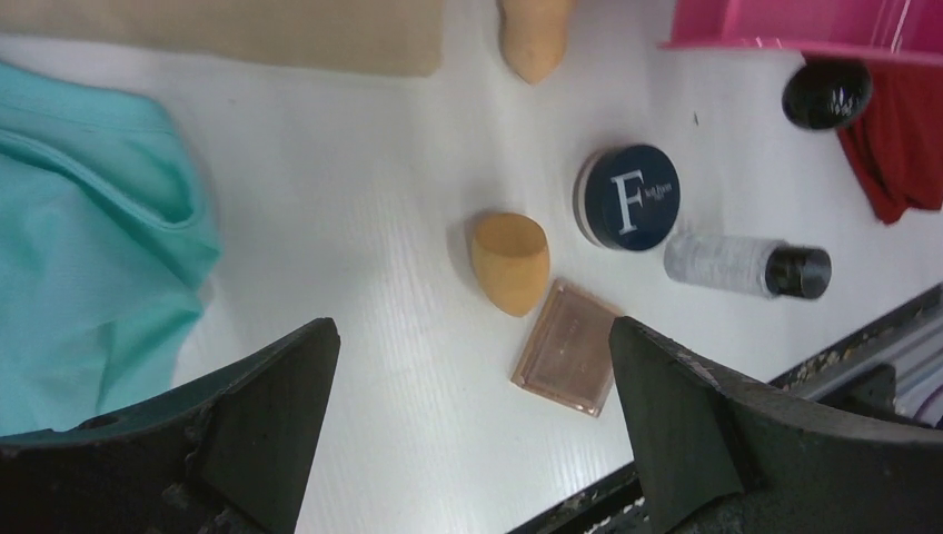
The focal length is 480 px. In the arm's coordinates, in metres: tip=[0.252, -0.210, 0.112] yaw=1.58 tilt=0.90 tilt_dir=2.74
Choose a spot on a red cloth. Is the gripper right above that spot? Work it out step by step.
Red cloth: pixel (892, 144)
Going straight down, the gripper lands at: (382, 290)
Gap right in the picture ≈ 0.429 m
Gap up in the picture ≈ 0.100 m
Picture right, in the arm's axes = (cos(yaw), sin(yaw)) = (cos(1.58), sin(1.58)) = (-0.009, 1.000)
Picture up, in the arm's axes = (-sin(yaw), cos(yaw)) = (-1.000, -0.009)
Move = gap right · picture right + gap up · picture up = 0.429 · (-0.009, 1.000) + 0.100 · (-1.000, -0.009) = (-0.104, 0.428) m
Goal = tip + move = (0.252, -0.210) + (-0.104, 0.428) = (0.148, 0.218) m
Distance to move = √((-0.104)² + 0.428²) = 0.440 m
Lined up (within 0.02 m)? 0.440 ≥ 0.02, so no
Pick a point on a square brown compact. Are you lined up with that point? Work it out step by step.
Square brown compact: pixel (564, 367)
Going straight down, the gripper lands at: (382, 290)
Gap right in the picture ≈ 0.110 m
Gap up in the picture ≈ -0.053 m
Picture right, in the arm's axes = (cos(yaw), sin(yaw)) = (cos(1.58), sin(1.58)) = (-0.009, 1.000)
Picture up, in the arm's axes = (-sin(yaw), cos(yaw)) = (-1.000, -0.009)
Move = gap right · picture right + gap up · picture up = 0.110 · (-0.009, 1.000) + (-0.053) · (-1.000, -0.009) = (0.052, 0.110) m
Goal = tip + move = (0.252, -0.210) + (0.052, 0.110) = (0.304, -0.100) m
Distance to move = √(0.052² + 0.110²) = 0.122 m
Lined up (within 0.02 m)? 0.122 ≥ 0.02, so no
